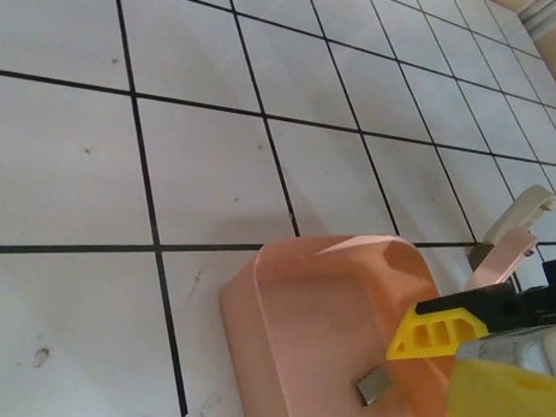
> What is the depth value of the pink tray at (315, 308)?
Approximately 28.4 centimeters.
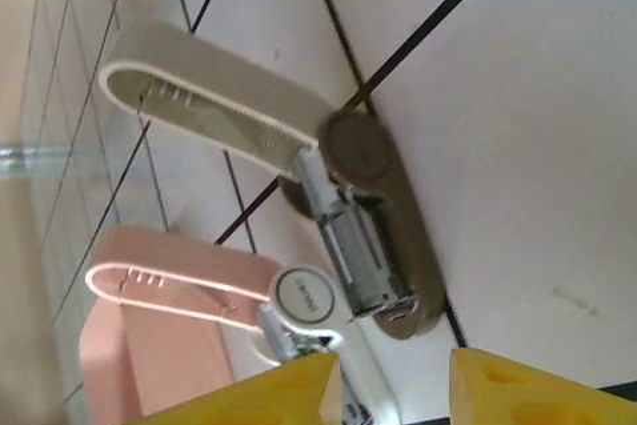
> What is the depth value of the stapler at (336, 164)?
Approximately 14.1 centimeters.
